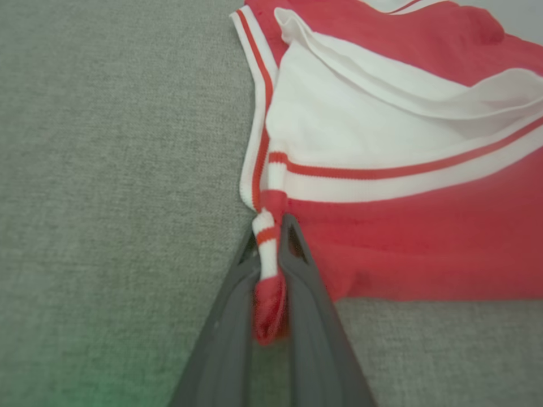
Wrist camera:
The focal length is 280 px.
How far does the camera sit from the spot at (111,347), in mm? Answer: 76 mm.
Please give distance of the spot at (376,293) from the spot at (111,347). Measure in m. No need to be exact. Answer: 0.09 m
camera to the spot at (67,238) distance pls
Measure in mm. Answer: Estimated at 88 mm.
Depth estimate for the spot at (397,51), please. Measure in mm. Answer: 164 mm, roughly.
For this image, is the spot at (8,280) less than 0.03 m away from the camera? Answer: No.
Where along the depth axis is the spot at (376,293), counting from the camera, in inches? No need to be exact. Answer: 4 in.
